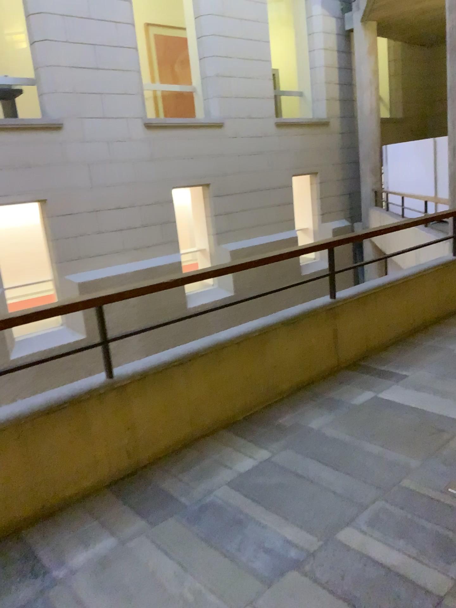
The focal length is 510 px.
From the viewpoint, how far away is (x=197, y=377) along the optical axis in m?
2.89

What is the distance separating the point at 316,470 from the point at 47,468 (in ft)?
4.15

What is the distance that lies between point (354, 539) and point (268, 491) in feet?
1.55

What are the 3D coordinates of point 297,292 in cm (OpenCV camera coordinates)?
(52, -4, 374)

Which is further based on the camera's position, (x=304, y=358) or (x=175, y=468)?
(x=304, y=358)

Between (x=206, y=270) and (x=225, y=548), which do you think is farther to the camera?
(x=206, y=270)

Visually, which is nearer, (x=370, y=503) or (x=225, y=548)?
(x=225, y=548)

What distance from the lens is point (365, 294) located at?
156 inches

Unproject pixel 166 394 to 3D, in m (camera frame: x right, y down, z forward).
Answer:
(-0.33, 0.53, 2.76)

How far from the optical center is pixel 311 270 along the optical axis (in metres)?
3.71

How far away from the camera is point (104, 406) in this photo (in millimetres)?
2510

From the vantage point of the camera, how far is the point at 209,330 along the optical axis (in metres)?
3.19

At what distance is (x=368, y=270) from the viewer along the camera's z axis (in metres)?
4.51

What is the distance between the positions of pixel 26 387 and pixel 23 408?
17 cm

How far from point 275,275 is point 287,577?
6.67 ft

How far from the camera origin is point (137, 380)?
2637 mm

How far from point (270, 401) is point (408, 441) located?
95 cm

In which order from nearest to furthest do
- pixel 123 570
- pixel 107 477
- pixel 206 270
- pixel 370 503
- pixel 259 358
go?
pixel 123 570, pixel 370 503, pixel 107 477, pixel 206 270, pixel 259 358

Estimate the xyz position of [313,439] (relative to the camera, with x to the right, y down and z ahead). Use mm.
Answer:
(467, 766, 2732)

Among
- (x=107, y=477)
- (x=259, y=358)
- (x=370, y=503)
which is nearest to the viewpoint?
(x=370, y=503)

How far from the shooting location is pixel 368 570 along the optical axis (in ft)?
5.88

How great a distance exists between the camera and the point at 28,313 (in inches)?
90.7

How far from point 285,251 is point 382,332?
127 centimetres
